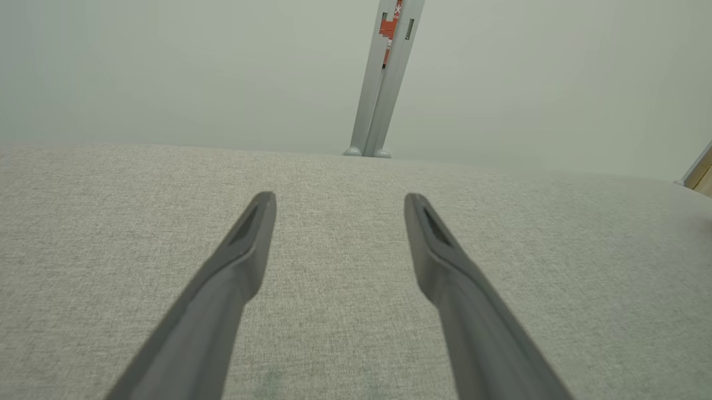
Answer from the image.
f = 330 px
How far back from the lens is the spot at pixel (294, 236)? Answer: The camera is 9.0 in from the spot at pixel (294, 236).
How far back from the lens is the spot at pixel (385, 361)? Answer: The camera is 6.7 in from the spot at pixel (385, 361).
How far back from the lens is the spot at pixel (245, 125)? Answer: The camera is 24.1 in from the spot at pixel (245, 125).
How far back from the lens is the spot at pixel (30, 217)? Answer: The camera is 7.7 in from the spot at pixel (30, 217).
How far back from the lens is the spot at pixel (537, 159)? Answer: The camera is 32.2 in from the spot at pixel (537, 159).
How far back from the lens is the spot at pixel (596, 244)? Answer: The camera is 11.9 in from the spot at pixel (596, 244).
